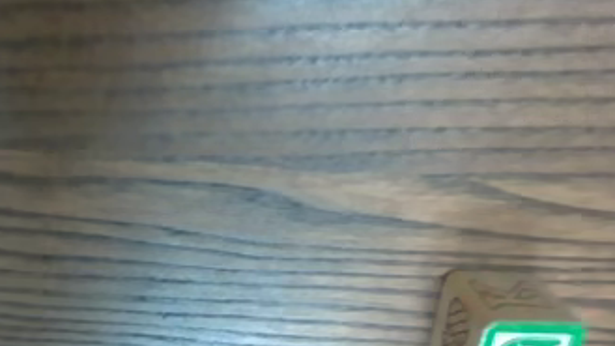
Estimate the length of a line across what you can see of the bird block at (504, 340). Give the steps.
Actual span: about 4.2 cm
Endpoints: (432, 337), (582, 344)
Apparent span = sqrt((582 - 432)^2 + (344 - 337)^2) = 150 px
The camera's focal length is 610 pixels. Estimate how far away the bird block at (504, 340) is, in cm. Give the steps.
Distance from the camera = focal length * actual span / apparent span = 610 * 4.2 / 150 = 17.1 cm
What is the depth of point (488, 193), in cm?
17.7
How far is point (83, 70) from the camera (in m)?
0.148
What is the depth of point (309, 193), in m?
0.170
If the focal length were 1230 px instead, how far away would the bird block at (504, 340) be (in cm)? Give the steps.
Distance from the camera = focal length * actual span / apparent span = 1230 * 4.2 / 150 = 34.4 cm
